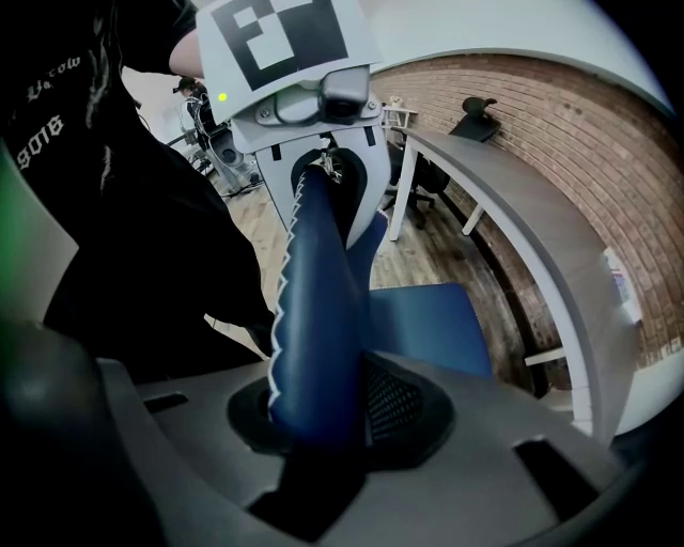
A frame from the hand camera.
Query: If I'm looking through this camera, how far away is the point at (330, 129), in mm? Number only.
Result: 91
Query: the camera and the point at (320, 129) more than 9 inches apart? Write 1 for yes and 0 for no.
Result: 0
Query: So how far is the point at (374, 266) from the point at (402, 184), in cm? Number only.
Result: 52.3
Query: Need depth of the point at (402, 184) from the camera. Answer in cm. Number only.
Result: 79.2
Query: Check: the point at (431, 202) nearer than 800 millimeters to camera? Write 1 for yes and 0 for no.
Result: 0
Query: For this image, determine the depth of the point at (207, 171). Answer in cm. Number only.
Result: 213.7
